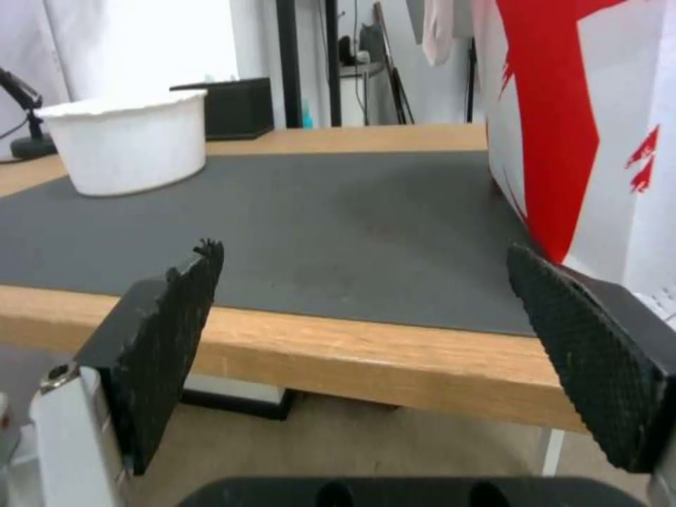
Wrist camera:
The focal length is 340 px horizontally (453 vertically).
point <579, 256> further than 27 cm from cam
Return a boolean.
False
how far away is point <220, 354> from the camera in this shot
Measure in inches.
10 in.
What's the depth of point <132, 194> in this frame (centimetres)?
51 cm.
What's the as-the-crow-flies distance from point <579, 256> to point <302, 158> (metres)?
0.46 m.
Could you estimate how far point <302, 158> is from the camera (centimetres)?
60 cm.
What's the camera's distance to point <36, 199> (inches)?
21 in.
